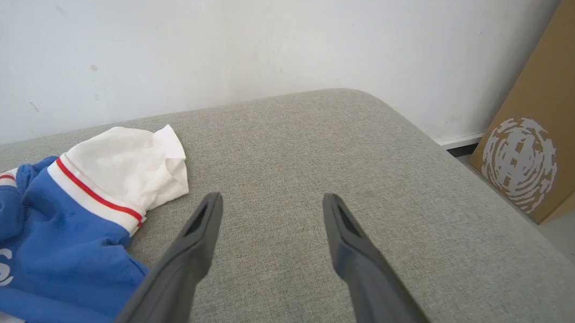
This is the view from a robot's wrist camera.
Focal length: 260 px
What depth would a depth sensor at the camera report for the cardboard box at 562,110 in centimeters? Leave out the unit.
54.6
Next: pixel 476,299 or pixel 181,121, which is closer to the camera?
pixel 476,299
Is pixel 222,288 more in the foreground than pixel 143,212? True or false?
True
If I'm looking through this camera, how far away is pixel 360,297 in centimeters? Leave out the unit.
7.1
